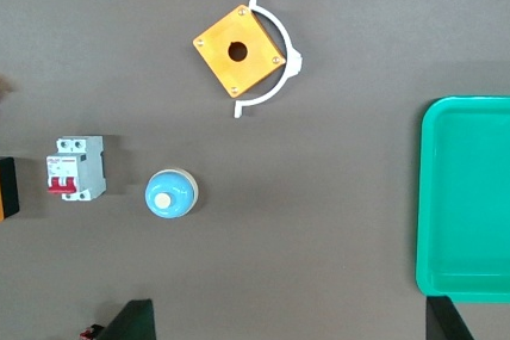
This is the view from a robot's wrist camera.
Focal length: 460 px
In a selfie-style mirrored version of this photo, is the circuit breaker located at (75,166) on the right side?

Yes

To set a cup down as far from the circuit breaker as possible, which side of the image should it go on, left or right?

Right

